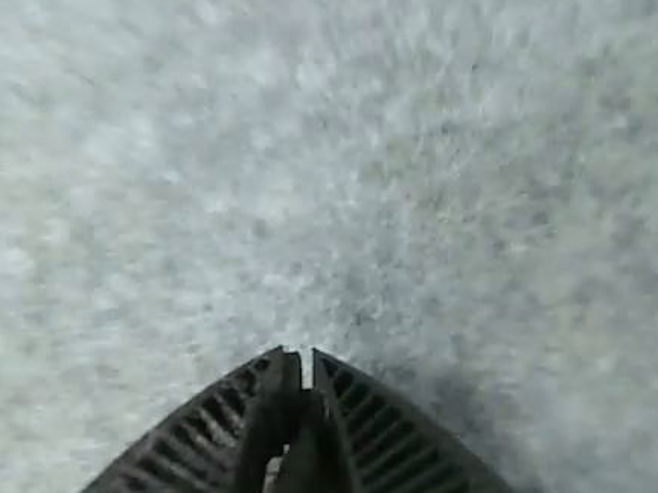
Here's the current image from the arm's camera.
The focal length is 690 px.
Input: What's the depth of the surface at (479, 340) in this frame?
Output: About 12.7 cm.
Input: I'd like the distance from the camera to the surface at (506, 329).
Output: About 12.6 cm.
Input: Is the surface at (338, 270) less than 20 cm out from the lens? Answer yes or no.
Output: Yes.
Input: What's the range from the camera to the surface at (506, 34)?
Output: About 12.2 cm.
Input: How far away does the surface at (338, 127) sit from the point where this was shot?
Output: About 13.0 cm.
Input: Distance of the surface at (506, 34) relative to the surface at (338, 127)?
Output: About 3.4 cm.
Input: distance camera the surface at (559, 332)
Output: About 12.4 cm.
